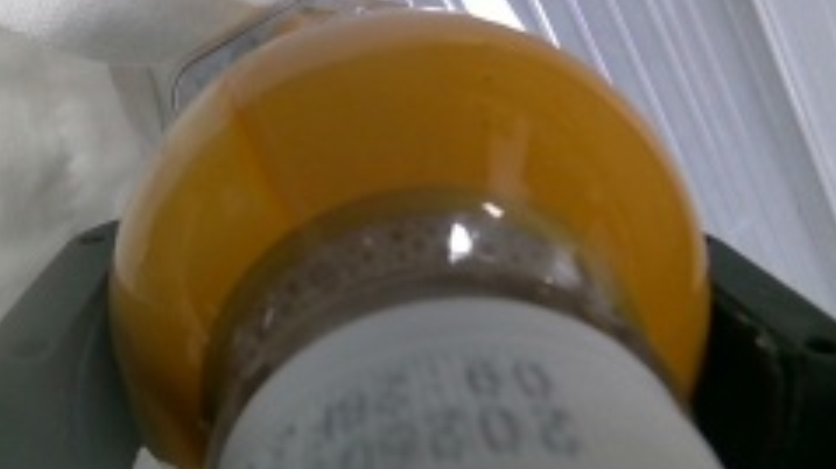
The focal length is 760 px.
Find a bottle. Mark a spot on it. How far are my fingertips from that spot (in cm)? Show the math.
Where the fingertips would meet: pixel (377, 264), depth ≈ 11.2 cm
Bottle: pixel (414, 281), depth ≈ 6.3 cm
Ahead = object depth − fingertip depth = 6.3 − 11.2 = -4.9 cm
Right of the fingertips ≈ -0.1 cm
Down from the fingertips ≈ -0.1 cm
Total distance = √(ahead² + right² + down²) = √((-4.9)² + (-0.1)² + (-0.1)²) = 4.9 cm
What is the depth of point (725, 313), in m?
0.08
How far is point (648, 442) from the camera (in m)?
0.05
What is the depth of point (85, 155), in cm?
17.7
